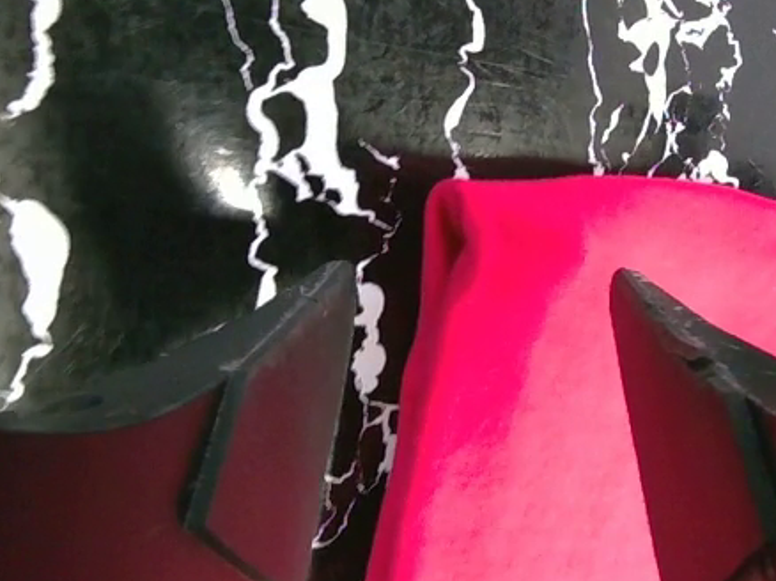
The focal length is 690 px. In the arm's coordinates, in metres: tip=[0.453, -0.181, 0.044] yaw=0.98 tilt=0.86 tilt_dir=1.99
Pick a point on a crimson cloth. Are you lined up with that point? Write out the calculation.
Crimson cloth: at (514, 516)
Going straight down, the gripper lands at: (461, 278)
Error right in the image ≈ 0.017 m
Error up in the image ≈ -0.067 m
Image right, in the arm's axes = (cos(yaw), sin(yaw)) = (cos(0.98), sin(0.98)) = (0.557, 0.830)
Image up, in the arm's axes = (-sin(yaw), cos(yaw)) = (-0.830, 0.557)
Move = error right × image right + error up × image up = 0.017 × (0.557, 0.830) + (-0.067) × (-0.830, 0.557) = (0.065, -0.023) m
Target = tip + move = (0.453, -0.181) + (0.065, -0.023) = (0.518, -0.204) m
Distance to move = √(0.065² + (-0.023)²) = 0.069 m
Lined up (within 0.02 m)? 0.069 ≥ 0.02, so no
